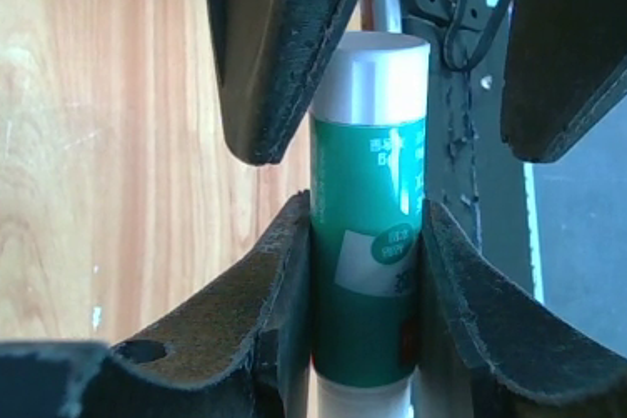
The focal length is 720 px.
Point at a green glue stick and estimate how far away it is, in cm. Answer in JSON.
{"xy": [369, 102], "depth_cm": 11.0}
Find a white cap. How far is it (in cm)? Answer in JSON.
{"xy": [364, 413], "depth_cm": 12.6}
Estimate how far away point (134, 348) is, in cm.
7.3
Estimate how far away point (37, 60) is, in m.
0.25
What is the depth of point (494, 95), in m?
0.44
